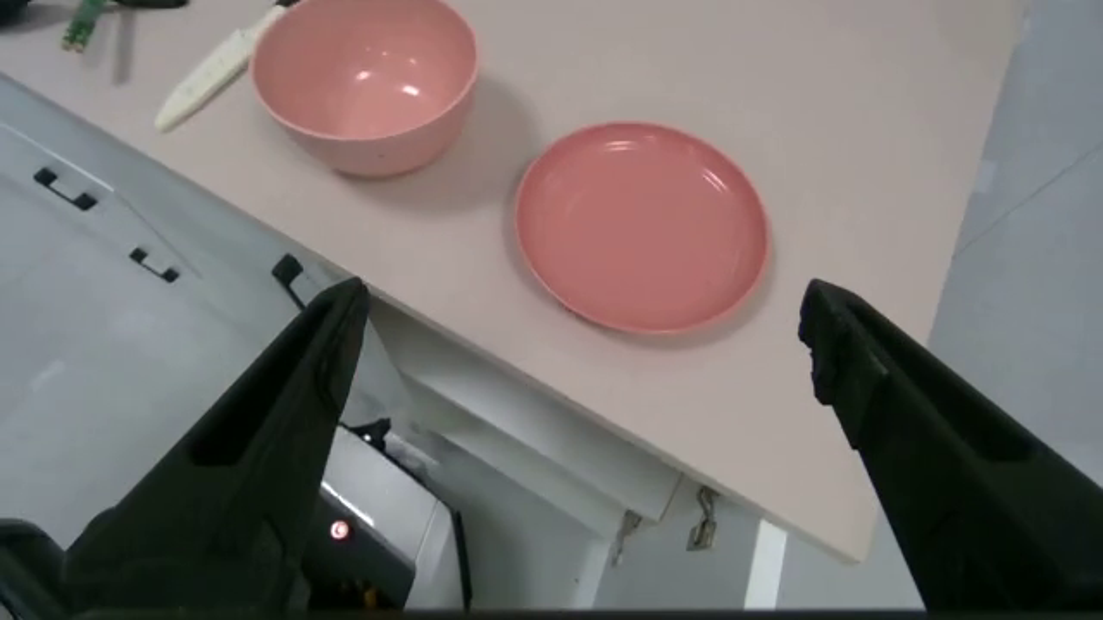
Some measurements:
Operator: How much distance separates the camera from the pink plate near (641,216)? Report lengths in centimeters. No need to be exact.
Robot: 40 cm or so.
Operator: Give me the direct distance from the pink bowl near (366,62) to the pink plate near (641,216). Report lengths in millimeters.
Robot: Just about 232 mm.
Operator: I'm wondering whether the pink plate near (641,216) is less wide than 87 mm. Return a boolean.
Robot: False
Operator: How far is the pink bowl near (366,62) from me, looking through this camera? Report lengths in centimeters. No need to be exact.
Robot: Looks like 41 cm.
